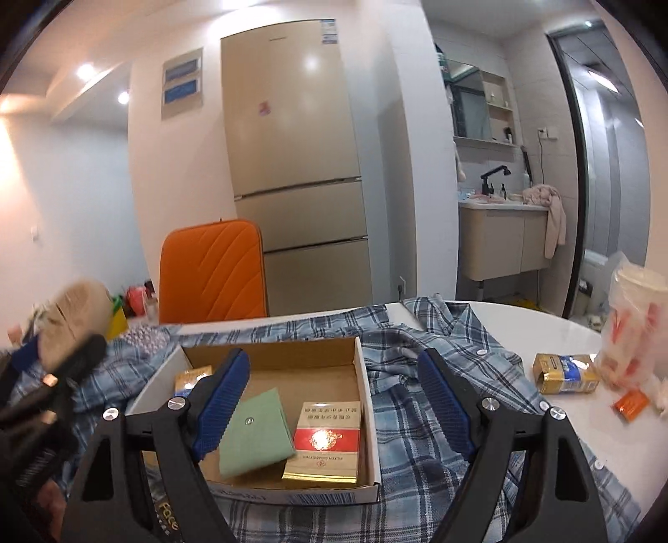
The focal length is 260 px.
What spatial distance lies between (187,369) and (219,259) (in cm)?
26.9

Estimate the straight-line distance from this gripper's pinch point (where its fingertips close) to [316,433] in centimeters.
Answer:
11.2

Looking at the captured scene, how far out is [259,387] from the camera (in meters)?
0.279

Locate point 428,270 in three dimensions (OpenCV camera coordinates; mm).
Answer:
(477, -59, 1226)

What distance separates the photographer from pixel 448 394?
0.251ft

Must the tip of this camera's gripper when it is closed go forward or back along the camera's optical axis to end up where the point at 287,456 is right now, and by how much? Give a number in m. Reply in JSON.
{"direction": "forward", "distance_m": 0.037}

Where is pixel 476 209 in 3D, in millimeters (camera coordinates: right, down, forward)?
(741, -375, 1142)

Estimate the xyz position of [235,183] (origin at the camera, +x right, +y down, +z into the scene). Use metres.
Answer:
(-0.400, -0.402, 0.938)

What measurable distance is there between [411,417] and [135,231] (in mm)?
3536

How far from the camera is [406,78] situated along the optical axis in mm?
888

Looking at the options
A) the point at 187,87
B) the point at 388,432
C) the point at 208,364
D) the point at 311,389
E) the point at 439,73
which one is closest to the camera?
the point at 388,432

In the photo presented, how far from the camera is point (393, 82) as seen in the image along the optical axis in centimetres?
96.0

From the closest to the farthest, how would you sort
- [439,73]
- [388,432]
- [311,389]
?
[388,432] → [311,389] → [439,73]

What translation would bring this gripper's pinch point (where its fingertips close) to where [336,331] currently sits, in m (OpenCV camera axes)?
(0.003, 0.038, 0.250)

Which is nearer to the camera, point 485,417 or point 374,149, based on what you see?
point 485,417

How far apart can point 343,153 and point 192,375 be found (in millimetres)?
944

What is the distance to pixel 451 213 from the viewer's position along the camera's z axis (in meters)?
1.132

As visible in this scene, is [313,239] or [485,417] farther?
[313,239]

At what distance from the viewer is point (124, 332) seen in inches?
13.94

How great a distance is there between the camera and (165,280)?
0.568 meters

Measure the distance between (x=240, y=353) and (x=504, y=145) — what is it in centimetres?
213.6

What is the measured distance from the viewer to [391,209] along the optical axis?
1.454 metres

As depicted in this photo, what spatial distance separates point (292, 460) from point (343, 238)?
94.9 centimetres

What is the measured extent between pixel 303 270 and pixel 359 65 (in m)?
1.375

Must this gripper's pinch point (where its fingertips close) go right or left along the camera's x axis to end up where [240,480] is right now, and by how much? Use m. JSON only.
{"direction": "left", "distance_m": 0.082}

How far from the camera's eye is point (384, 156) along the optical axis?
1.380m

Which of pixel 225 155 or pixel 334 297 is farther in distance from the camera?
pixel 225 155
